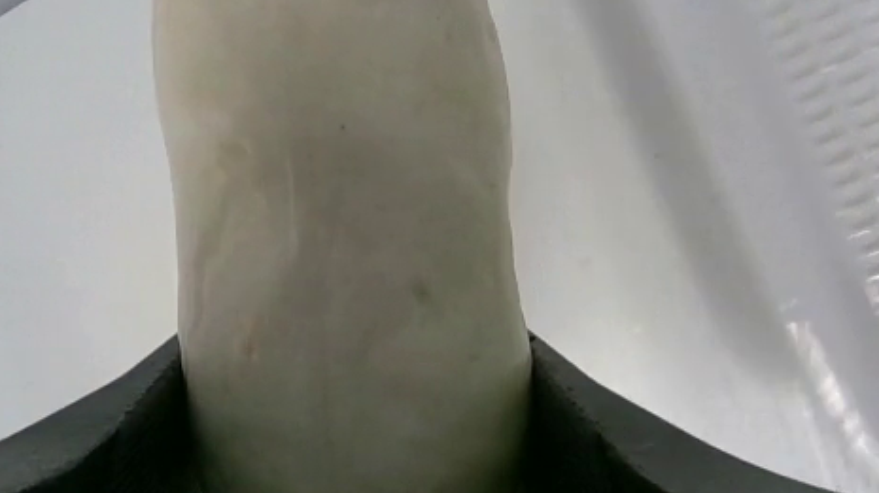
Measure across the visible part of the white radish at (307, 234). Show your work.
True size ≈ 5.1 cm
Edges: (177, 247), (507, 216)
Apparent size = sqrt((507 - 177)^2 + (247 - 216)^2) = 331 px
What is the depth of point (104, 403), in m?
0.10
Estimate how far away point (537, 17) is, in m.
0.36
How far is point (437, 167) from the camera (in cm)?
10.3
